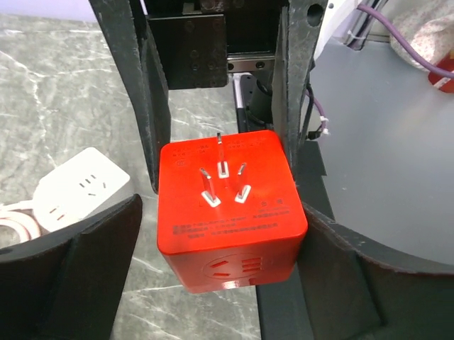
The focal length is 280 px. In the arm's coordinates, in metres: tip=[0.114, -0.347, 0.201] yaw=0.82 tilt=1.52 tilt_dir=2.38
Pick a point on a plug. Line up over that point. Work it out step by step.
Plug: at (232, 223)
Spot straight below the gripper: (215, 204)
Error right in the picture ≈ 0.005 m
Error up in the picture ≈ -0.026 m
Picture right, in the arm's axes = (cos(yaw), sin(yaw)) = (cos(0.82), sin(0.82)) = (0.682, 0.731)
Picture up, in the arm's axes = (-sin(yaw), cos(yaw)) = (-0.731, 0.682)
Move = error right × picture right + error up × picture up = 0.005 × (0.682, 0.731) + (-0.026) × (-0.731, 0.682) = (0.022, -0.014) m
Goal = tip + move = (0.114, -0.347) + (0.022, -0.014) = (0.136, -0.361) m
Length of the move = √(0.022² + (-0.014)²) = 0.026 m
Lined up before moving (within 0.02 m)? 0.026 ≥ 0.02, so no
